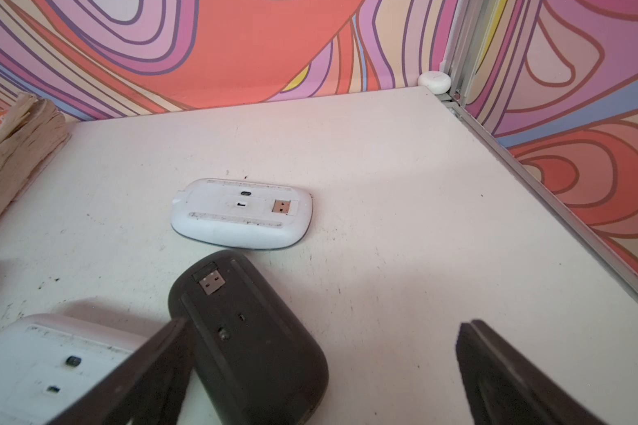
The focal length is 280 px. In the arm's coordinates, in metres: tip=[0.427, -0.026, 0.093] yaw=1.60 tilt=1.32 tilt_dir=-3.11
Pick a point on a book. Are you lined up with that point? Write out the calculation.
Book: pixel (5, 143)
Spot straight below the gripper: (330, 403)
Offset right in the image ~ -0.301 m
Offset up in the image ~ 0.168 m
Image right, in the arm's axes = (cos(yaw), sin(yaw)) = (cos(1.60), sin(1.60)) = (-0.029, 1.000)
Image up, in the arm's axes = (-sin(yaw), cos(yaw)) = (-1.000, -0.029)
Move = offset right * image right + offset up * image up = -0.301 * (-0.029, 1.000) + 0.168 * (-1.000, -0.029) = (-0.159, -0.306) m
New position = tip + move = (0.427, -0.026) + (-0.159, -0.306) = (0.268, -0.332) m
Distance to move = sqrt((-0.159)**2 + (-0.306)**2) = 0.345 m
Lined up (within 0.02 m)? 0.345 >= 0.02, so no
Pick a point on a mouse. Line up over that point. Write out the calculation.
Mouse: pixel (260, 365)
Spot straight below the gripper: (330, 403)
Offset right in the image ~ -0.036 m
Offset up in the image ~ 0.009 m
Image right, in the arm's axes = (cos(yaw), sin(yaw)) = (cos(1.60), sin(1.60)) = (-0.029, 1.000)
Image up, in the arm's axes = (-sin(yaw), cos(yaw)) = (-1.000, -0.029)
Move = offset right * image right + offset up * image up = -0.036 * (-0.029, 1.000) + 0.009 * (-1.000, -0.029) = (-0.008, -0.036) m
New position = tip + move = (0.427, -0.026) + (-0.008, -0.036) = (0.419, -0.062) m
Distance to move = sqrt((-0.008)**2 + (-0.036)**2) = 0.037 m
Lined up to begin with (within 0.02 m)? 0.037 >= 0.02, so no
